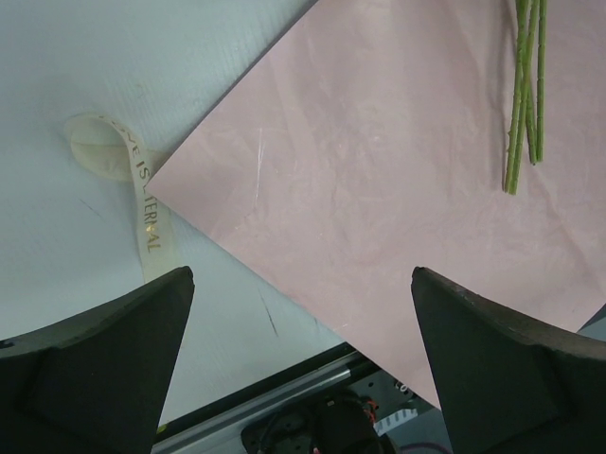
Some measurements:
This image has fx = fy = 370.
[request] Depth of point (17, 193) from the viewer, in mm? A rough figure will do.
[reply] Estimated at 241 mm.
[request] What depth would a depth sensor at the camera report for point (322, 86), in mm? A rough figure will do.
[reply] The camera is 279 mm from point (322, 86).
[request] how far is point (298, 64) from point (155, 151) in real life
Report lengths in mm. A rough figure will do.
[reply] Somewhere around 119 mm.
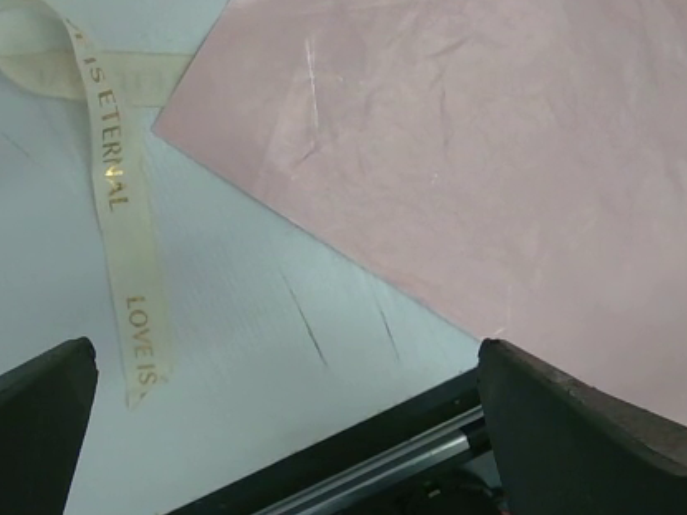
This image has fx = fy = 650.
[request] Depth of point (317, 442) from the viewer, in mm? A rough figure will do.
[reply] Estimated at 377 mm.
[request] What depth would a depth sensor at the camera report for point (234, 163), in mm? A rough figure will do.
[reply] The camera is 325 mm from point (234, 163).
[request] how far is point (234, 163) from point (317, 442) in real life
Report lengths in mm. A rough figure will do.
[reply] Somewhere around 169 mm.
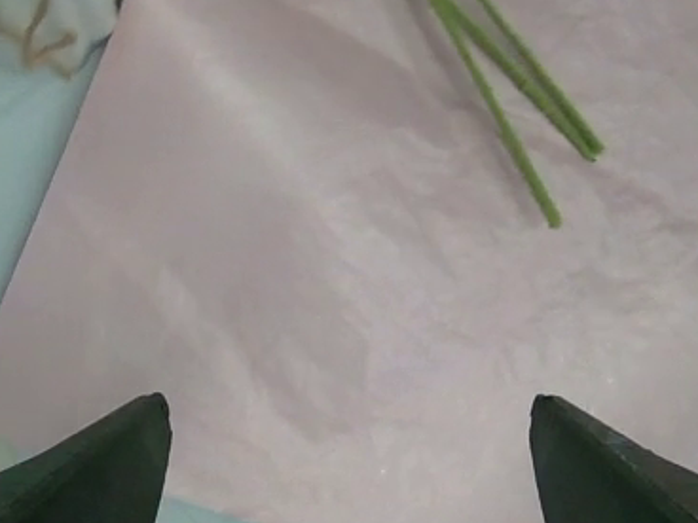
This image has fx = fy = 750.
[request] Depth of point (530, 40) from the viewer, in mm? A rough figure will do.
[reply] Estimated at 423 mm.
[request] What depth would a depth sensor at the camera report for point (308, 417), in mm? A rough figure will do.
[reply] The camera is 415 mm from point (308, 417).
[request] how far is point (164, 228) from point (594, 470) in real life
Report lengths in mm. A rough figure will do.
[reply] Somewhere around 316 mm.
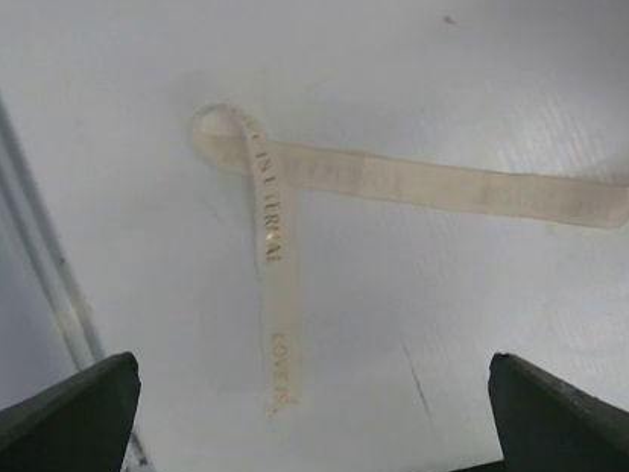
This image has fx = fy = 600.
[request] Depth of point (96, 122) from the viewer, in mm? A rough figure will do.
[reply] Estimated at 407 mm.
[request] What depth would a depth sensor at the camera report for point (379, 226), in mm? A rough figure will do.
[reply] The camera is 375 mm from point (379, 226).
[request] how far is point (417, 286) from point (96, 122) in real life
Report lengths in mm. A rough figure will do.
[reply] Somewhere around 238 mm.
